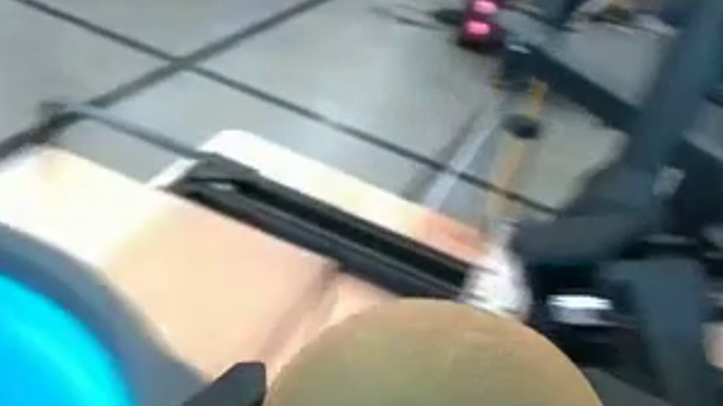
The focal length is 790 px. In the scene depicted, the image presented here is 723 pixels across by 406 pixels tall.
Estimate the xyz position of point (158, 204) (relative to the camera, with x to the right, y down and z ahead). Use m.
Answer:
(-0.121, 0.001, 0.467)

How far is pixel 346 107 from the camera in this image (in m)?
3.169

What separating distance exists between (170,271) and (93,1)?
10.717 ft

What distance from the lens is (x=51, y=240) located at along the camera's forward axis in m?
0.414

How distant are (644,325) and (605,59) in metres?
0.962

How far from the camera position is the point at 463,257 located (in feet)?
2.601

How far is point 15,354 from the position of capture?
0.878 feet

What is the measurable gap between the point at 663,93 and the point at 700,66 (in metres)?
0.032

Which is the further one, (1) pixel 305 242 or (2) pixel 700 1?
(1) pixel 305 242

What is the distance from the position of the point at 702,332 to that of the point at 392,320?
159mm

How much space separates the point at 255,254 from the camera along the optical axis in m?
0.448

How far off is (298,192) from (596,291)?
55.0cm

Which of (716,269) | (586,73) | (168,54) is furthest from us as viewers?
(168,54)

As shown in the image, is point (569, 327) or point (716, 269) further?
point (569, 327)

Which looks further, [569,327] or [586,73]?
[586,73]

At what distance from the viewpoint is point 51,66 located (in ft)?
9.228

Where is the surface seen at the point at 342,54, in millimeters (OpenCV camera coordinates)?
(-91, -674, 3654)

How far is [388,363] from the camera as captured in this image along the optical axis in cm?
8.1

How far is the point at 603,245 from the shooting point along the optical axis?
241 millimetres

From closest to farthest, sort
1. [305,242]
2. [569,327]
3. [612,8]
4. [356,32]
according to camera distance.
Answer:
1. [569,327]
2. [305,242]
3. [612,8]
4. [356,32]

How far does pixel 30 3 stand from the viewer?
10.494 ft

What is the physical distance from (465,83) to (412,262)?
309.3 cm

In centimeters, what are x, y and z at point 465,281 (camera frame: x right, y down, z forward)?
(9.8, 7.6, 74.4)
